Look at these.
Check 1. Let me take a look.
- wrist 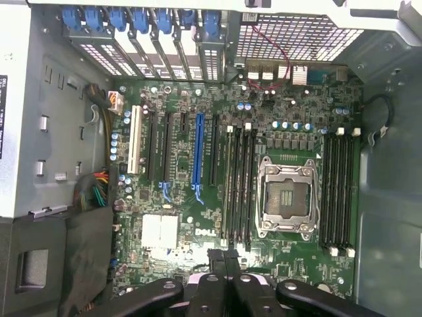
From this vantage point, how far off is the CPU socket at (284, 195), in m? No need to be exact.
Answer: 0.33 m
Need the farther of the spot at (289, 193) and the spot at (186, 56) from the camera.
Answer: the spot at (289, 193)
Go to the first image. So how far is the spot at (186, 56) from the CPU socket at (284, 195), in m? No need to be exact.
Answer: 0.20 m
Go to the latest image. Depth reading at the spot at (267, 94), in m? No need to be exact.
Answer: 0.33 m
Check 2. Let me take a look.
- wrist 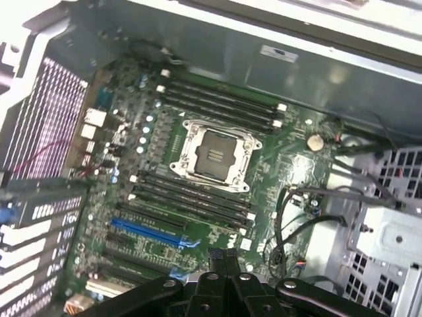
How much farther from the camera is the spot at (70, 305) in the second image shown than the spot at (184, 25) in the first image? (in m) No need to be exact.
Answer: 0.07 m
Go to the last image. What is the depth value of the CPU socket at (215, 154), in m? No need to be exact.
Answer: 0.32 m
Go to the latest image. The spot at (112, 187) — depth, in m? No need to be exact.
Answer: 0.33 m
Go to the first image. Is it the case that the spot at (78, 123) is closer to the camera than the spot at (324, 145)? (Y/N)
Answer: Y
